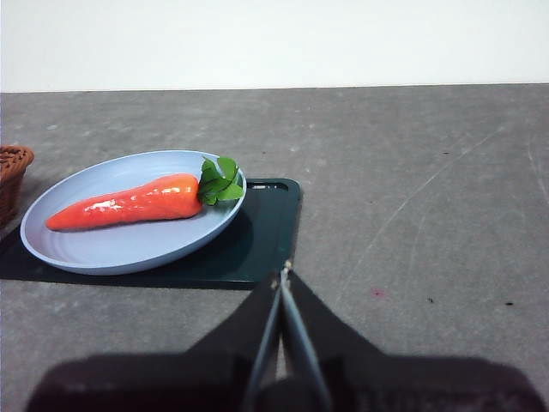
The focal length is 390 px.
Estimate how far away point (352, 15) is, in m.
0.658
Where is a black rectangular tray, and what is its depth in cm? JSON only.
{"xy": [254, 246], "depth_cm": 33.5}
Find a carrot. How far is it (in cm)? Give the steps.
Position in the image: (172, 196)
Edge pixels: (71, 230), (236, 175)
Size in pixels = sqrt((236 - 71)^2 + (230 - 175)^2) = 174 px
Physical size: about 15.7 cm
Depth = focal length * physical size / size in pixels = 390 * 15.7 / 174 = 35.2 cm
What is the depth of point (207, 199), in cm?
35.7
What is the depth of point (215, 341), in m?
0.083
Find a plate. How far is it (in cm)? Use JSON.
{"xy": [121, 249], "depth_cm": 33.6}
